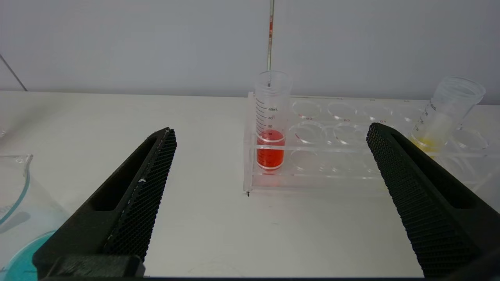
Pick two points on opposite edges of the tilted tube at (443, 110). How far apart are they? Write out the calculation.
True size: about 3.1 cm
Edges: (430, 100), (459, 124)
Size in pixels = sqrt((459 - 430)^2 + (124 - 100)^2) = 38 px
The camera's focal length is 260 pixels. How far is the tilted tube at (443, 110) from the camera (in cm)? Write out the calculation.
Distance = focal length * true size / size in pixels = 260 * 3.1 / 38 = 21.2 cm
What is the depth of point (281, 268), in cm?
21.7
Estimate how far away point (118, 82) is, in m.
0.399
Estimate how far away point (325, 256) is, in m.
0.224
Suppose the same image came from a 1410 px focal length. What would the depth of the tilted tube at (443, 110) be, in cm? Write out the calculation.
Distance = focal length * true size / size in pixels = 1410 * 3.1 / 38 = 115.0 cm
